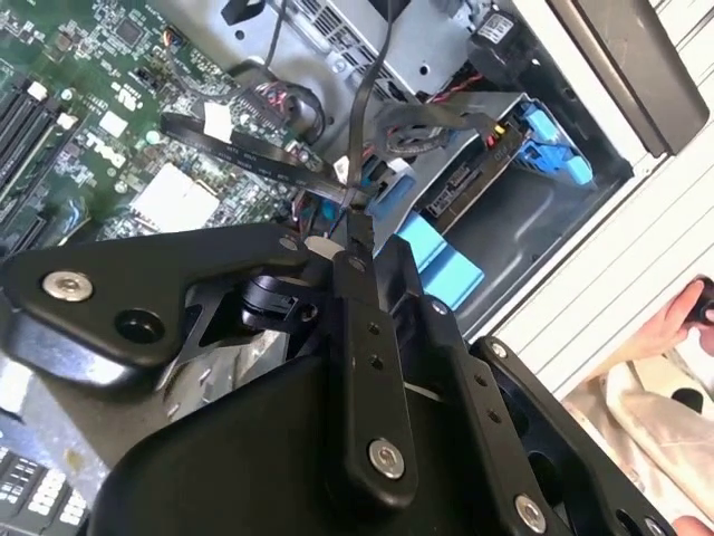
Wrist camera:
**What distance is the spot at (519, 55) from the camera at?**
approx. 203 millimetres

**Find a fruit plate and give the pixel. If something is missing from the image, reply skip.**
skip

